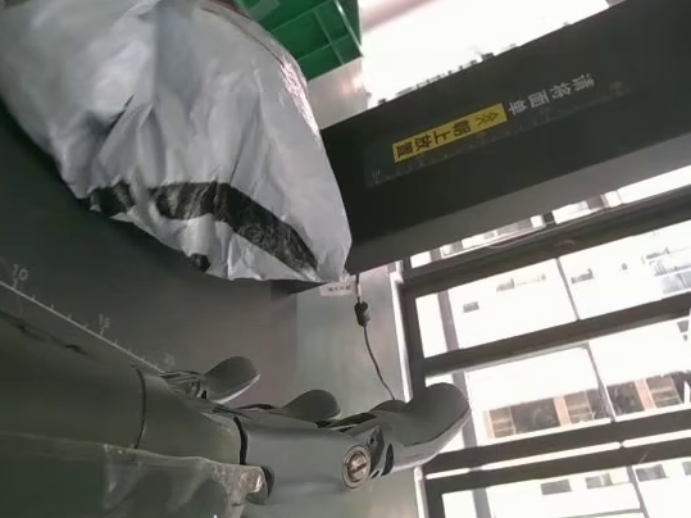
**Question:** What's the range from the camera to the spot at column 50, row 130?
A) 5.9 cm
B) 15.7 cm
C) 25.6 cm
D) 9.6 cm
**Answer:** C

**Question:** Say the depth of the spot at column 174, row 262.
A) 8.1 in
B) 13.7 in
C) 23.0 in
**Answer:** B

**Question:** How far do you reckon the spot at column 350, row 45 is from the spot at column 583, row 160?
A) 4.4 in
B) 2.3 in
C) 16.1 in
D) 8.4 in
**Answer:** C

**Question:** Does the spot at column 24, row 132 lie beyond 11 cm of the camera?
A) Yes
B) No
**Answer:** A

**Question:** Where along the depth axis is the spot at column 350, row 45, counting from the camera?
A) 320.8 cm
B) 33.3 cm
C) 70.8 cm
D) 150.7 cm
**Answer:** C

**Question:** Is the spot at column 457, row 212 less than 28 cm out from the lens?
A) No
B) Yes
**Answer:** A

